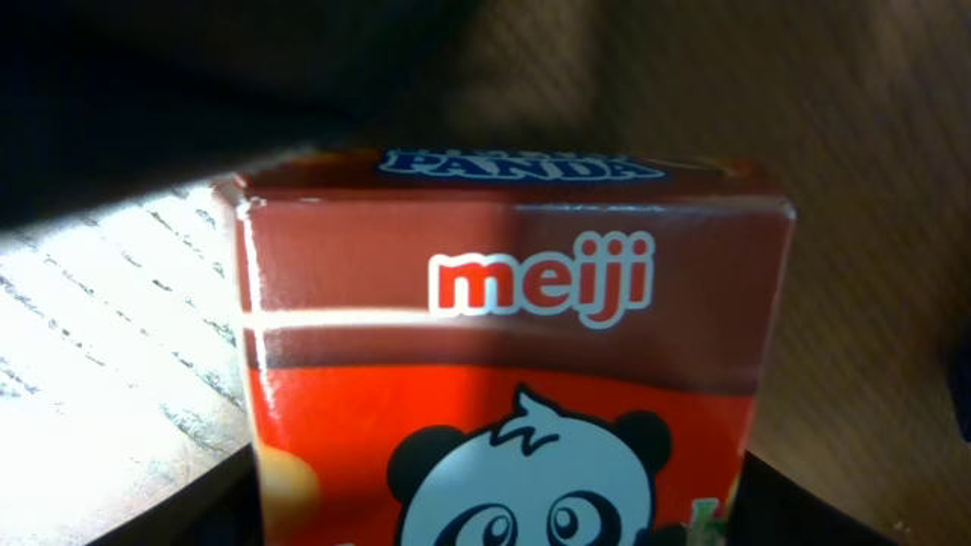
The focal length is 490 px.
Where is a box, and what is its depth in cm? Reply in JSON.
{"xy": [510, 302], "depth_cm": 5.7}
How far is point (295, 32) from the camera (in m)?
0.079
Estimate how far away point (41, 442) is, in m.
0.089
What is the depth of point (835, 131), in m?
0.100
